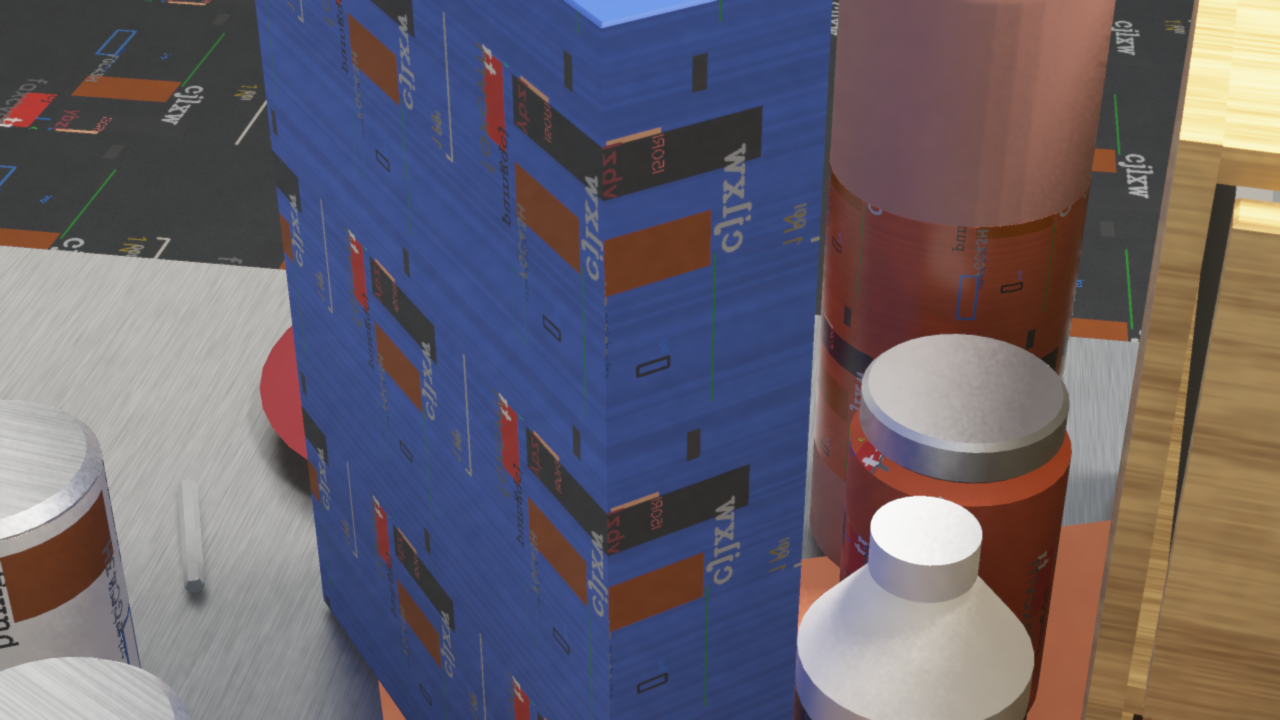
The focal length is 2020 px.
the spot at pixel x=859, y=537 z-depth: 25.3 inches.
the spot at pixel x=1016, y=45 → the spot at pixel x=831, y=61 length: 77.9 inches.
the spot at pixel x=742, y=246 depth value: 18.1 inches.
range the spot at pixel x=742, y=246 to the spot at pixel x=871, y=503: 7.5 inches.
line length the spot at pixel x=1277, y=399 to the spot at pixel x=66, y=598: 14.9 inches.
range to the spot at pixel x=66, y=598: 24.6 inches.
